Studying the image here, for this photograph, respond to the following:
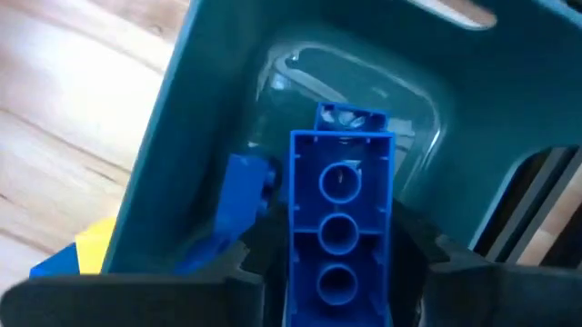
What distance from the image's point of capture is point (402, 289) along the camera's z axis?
0.072 metres

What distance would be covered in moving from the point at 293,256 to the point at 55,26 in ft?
0.599

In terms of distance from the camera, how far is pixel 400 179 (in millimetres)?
175

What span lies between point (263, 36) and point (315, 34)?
0.029 m

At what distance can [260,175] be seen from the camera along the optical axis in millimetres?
142

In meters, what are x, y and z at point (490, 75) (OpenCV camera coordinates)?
(0.088, -0.040, 0.131)

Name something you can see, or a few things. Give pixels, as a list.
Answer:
- blue block [339,200]

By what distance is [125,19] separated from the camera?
160mm

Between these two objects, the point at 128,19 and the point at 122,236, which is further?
the point at 128,19

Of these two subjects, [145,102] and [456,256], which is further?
[145,102]

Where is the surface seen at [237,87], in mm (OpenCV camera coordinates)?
(-30, -40, 153)

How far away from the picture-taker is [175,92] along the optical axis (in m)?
0.092

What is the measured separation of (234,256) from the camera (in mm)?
66

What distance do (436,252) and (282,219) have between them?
42 millimetres

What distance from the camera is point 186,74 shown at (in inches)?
3.70

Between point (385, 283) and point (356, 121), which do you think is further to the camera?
point (356, 121)

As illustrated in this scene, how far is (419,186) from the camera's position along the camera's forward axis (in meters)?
0.174

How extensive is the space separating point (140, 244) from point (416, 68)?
0.159 meters
